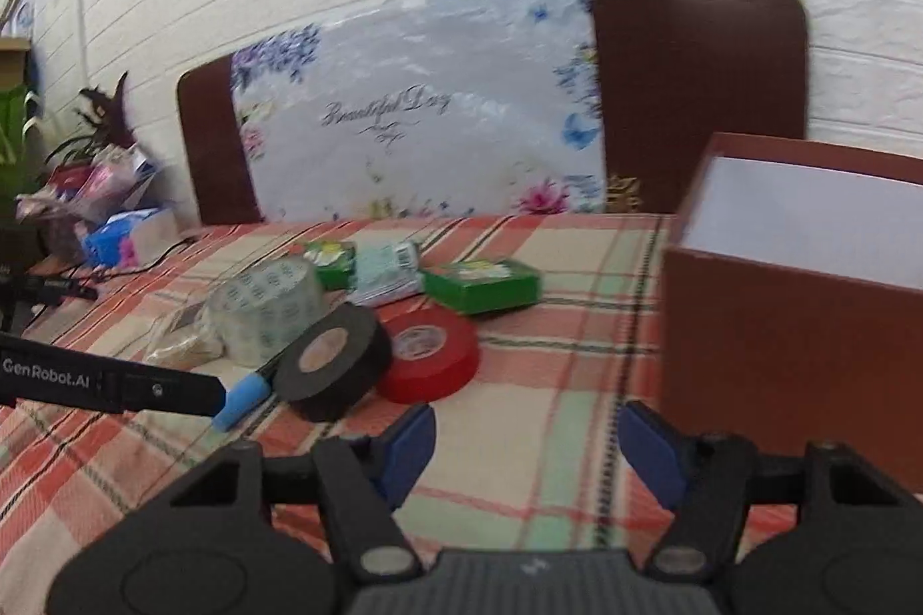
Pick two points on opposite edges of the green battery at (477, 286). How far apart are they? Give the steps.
True span ≈ 7.8 cm
Edge pixels: (425, 294), (541, 277)
Span in the image = √((541 − 425)² + (294 − 277)²) = 117 px
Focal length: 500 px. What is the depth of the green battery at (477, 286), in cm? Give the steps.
Distance = focal length × true span ÷ span in the image = 500 × 7.8 ÷ 117 = 33.3 cm
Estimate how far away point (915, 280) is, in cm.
25.4
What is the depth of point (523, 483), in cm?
20.1
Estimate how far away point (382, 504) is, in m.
0.070
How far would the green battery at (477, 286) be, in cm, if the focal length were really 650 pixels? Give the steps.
Distance = focal length × true span ÷ span in the image = 650 × 7.8 ÷ 117 = 43.3 cm
